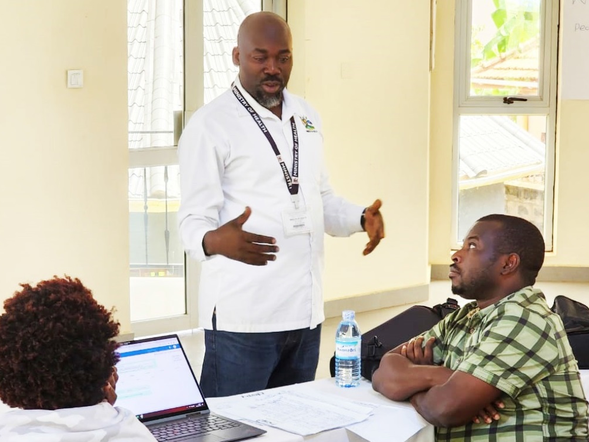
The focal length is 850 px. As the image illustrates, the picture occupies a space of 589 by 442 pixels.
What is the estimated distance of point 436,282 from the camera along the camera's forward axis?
7443 millimetres

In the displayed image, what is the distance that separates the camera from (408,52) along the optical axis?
638 centimetres

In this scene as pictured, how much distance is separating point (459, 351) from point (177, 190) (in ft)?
11.7

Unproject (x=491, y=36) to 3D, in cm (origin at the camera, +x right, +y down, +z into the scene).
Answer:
(169, -159, 741)

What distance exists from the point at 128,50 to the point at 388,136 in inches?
82.3

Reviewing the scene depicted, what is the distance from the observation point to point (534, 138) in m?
7.53

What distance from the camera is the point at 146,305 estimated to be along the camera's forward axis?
5.52 metres

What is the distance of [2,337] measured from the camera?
139 centimetres

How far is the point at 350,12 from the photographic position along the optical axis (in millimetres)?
6058

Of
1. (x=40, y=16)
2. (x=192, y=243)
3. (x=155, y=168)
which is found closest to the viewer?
(x=192, y=243)

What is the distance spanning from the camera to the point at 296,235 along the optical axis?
2.58 meters

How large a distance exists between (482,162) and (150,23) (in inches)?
135

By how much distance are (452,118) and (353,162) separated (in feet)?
5.04

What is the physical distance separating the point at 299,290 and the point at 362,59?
3860 millimetres

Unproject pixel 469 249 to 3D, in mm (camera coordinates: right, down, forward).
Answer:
(454, 73, 2227)

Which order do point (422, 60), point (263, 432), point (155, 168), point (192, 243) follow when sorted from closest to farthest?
point (263, 432) → point (192, 243) → point (155, 168) → point (422, 60)

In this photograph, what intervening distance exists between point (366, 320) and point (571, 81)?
2.88 metres

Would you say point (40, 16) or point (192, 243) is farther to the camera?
point (40, 16)

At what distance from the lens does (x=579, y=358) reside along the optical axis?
2.66 metres

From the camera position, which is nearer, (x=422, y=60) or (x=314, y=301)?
(x=314, y=301)

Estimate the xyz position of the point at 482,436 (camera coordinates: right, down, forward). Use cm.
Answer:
(46, 52, 209)

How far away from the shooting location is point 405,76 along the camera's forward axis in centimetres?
639

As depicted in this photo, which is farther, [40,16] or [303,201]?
[40,16]
